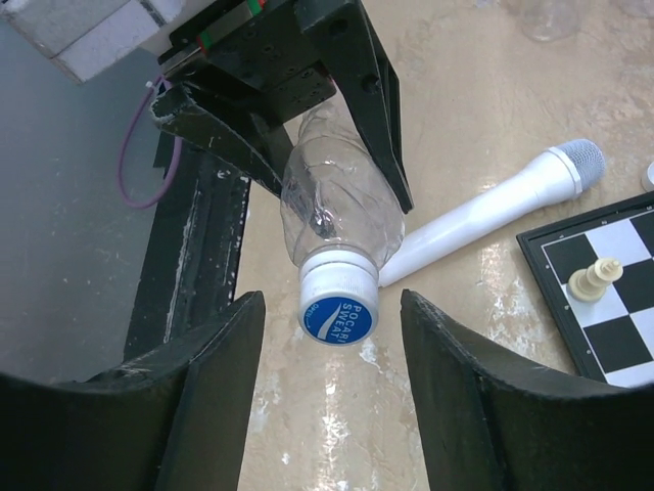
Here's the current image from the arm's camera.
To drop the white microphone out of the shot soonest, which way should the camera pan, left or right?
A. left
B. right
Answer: A.
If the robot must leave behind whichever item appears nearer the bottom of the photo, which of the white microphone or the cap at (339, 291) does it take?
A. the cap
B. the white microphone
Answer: B.
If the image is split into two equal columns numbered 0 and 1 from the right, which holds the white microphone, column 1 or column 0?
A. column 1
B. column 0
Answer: B.
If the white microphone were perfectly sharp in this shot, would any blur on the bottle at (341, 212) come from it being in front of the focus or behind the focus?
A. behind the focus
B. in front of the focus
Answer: B.
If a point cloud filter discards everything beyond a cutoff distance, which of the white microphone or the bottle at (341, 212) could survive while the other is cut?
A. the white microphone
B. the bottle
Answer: B.
